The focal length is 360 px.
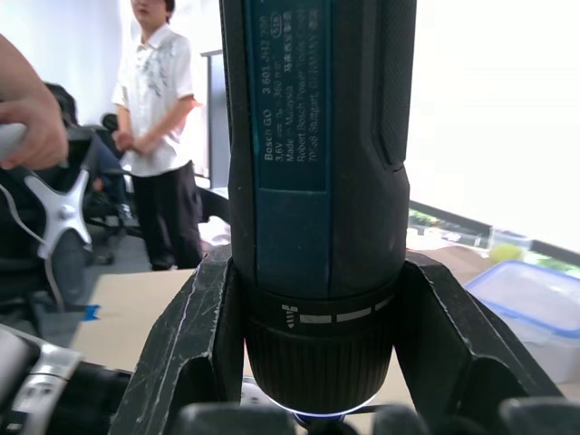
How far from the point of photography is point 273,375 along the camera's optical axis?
8.3cm

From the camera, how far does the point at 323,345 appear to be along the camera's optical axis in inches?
2.90

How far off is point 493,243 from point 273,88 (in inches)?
32.00

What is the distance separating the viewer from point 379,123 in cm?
6.2

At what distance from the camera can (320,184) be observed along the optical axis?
0.063m

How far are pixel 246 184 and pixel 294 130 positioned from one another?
1.4 cm

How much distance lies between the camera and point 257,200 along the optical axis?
0.067 metres

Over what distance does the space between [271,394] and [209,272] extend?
0.120ft

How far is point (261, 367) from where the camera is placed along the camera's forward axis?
3.35 inches

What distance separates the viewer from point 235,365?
0.071 meters

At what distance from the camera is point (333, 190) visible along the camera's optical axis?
0.063 metres

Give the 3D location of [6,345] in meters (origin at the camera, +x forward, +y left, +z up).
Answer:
(0.216, 0.176, -0.082)

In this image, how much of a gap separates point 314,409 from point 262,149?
6.1cm

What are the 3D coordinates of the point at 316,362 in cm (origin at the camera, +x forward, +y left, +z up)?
(7.6, -0.5, -3.2)

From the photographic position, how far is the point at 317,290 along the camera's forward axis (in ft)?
0.225

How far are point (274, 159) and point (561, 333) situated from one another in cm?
48.9

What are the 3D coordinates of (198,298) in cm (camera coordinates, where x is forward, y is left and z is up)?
(6.8, 1.8, -1.6)

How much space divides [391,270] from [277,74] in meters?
0.044
